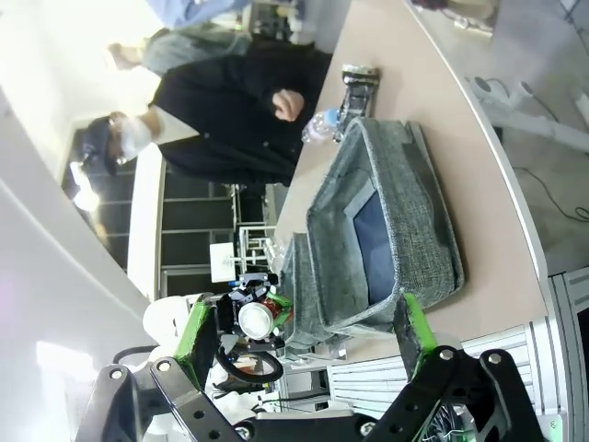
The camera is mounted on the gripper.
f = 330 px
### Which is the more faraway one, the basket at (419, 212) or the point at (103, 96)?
The point at (103, 96)

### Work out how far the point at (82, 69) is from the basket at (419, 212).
4.92 metres

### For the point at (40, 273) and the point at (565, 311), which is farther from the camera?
The point at (40, 273)

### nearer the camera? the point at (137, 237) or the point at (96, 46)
The point at (96, 46)

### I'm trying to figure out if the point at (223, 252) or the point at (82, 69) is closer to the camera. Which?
The point at (82, 69)

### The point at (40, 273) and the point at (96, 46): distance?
2.97 metres

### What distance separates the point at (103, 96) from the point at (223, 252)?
3.17 metres

